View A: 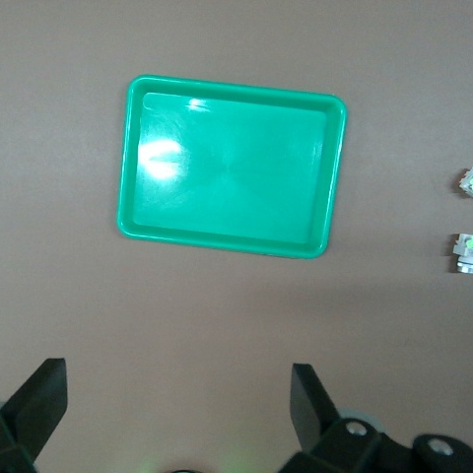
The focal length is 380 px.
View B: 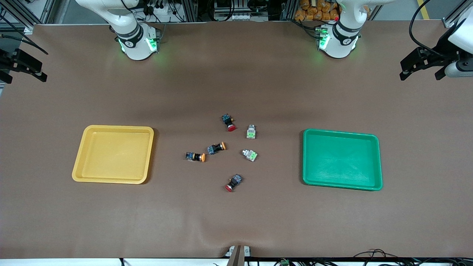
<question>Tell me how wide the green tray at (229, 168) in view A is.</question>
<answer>That'd be about 0.334 meters.</answer>
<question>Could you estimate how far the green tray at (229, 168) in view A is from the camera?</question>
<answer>The camera is 0.616 meters from the green tray at (229, 168) in view A.</answer>
